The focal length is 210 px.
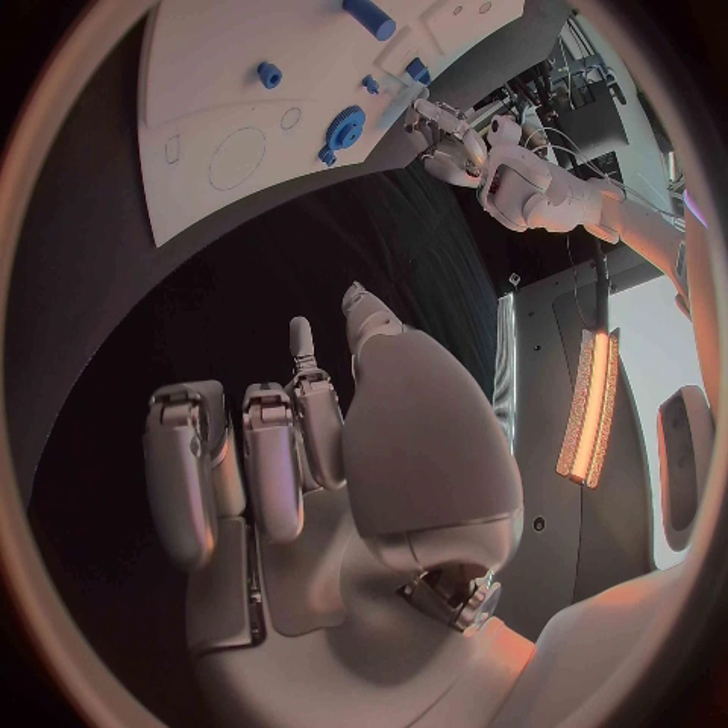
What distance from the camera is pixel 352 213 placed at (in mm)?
807

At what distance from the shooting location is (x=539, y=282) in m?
2.34

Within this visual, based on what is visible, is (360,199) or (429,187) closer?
(360,199)

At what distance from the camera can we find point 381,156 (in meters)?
0.40

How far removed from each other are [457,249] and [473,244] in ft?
3.14

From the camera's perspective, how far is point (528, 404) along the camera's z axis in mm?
1405

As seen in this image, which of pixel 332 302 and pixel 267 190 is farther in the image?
pixel 332 302

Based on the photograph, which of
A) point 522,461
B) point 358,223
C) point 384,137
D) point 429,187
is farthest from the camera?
point 429,187

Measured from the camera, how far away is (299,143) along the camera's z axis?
0.18 meters

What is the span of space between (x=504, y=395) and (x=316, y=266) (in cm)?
187.9

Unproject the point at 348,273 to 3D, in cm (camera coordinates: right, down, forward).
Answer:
(-3.8, -26.7, 73.4)

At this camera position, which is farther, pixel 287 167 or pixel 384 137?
pixel 384 137

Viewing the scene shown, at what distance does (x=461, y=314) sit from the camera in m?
1.46

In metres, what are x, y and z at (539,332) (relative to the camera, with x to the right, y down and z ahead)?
(2.064, -0.281, 1.800)

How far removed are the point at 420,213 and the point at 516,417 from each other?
153.0 centimetres

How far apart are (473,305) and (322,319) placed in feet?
5.43

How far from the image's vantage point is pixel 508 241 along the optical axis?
235.7cm

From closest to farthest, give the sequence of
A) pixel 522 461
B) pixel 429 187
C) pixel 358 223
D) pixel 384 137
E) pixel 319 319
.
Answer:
pixel 384 137, pixel 319 319, pixel 358 223, pixel 522 461, pixel 429 187

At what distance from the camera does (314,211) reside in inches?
26.23

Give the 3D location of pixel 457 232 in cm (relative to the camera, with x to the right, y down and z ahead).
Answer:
(104.7, -111.1, 186.5)

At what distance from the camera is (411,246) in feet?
3.64

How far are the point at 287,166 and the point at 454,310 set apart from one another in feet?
4.58

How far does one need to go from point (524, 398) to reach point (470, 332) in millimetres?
719
